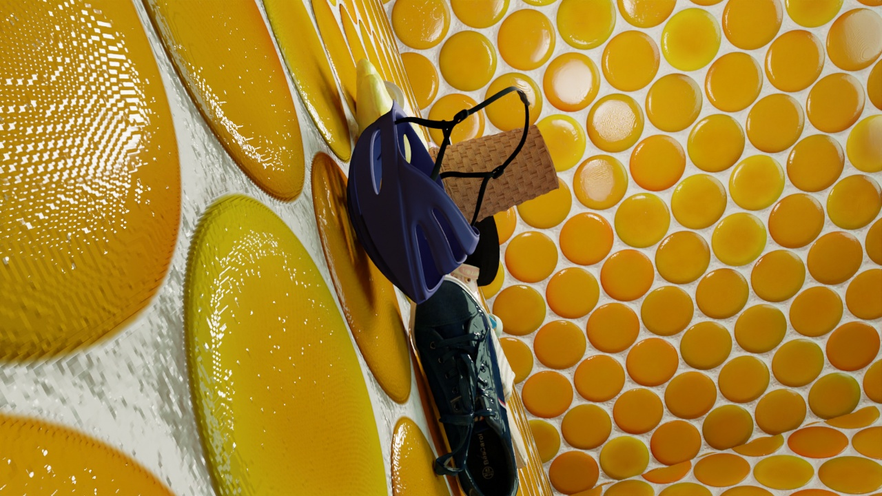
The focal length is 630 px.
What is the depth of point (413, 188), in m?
0.612
